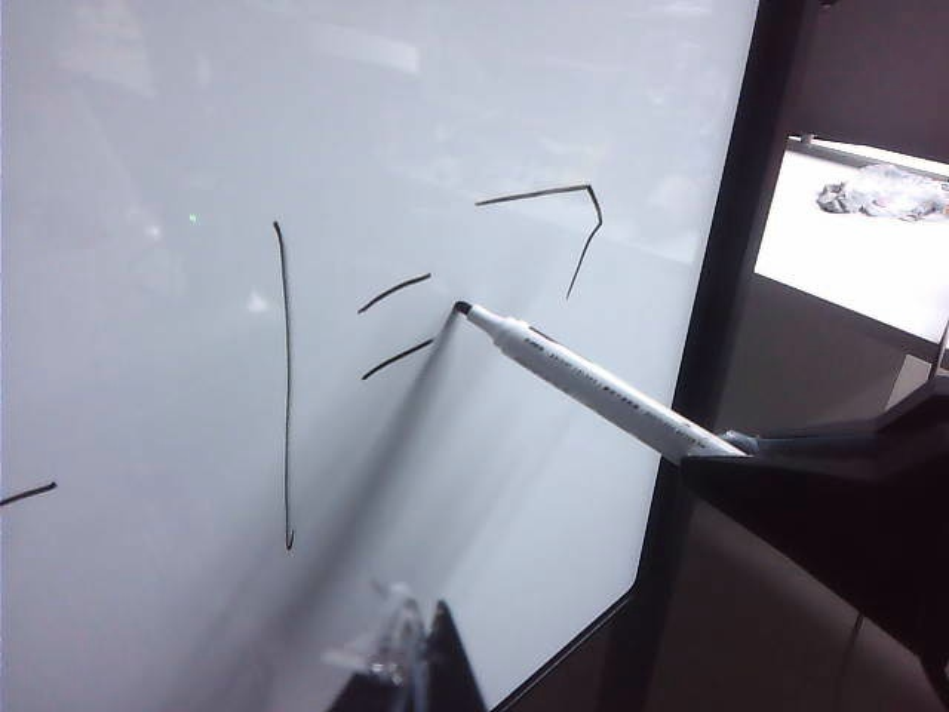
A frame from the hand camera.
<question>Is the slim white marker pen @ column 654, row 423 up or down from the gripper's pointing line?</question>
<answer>Down</answer>
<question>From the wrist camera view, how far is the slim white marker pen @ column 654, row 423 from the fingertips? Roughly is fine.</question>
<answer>Approx. 0.15 metres</answer>
